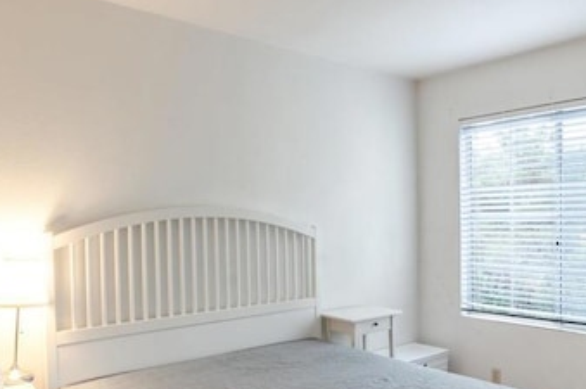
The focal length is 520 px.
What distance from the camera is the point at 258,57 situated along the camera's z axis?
11.4 feet

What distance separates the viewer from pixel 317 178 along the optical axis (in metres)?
3.70

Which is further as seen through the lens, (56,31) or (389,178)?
(389,178)

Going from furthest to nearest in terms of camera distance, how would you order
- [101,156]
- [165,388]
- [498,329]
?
1. [498,329]
2. [101,156]
3. [165,388]

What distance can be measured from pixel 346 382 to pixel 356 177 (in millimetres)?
1809

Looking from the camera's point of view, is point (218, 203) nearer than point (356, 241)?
Yes

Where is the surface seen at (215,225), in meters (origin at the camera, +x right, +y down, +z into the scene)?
(-0.44, 0.19, 3.20)

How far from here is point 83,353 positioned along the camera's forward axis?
274cm

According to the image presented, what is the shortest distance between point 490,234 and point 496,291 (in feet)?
1.43

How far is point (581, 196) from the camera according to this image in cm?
317

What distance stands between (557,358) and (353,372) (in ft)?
5.22

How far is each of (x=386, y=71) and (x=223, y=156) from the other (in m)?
1.56

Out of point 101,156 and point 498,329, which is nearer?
point 101,156

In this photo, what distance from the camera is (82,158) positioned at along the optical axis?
2.89 meters

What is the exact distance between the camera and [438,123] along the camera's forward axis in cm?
414

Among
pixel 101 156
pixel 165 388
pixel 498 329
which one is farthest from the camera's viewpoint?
pixel 498 329

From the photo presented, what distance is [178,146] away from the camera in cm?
316

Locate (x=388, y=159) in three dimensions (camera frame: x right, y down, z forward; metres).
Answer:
(0.77, -0.27, 4.12)

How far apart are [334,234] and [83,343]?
174 centimetres

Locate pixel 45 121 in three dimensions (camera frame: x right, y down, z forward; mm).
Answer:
(-1178, -344, 2804)

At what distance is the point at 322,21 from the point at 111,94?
3.99 ft

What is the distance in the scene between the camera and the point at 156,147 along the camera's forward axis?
3.09m

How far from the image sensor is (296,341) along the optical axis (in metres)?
3.36
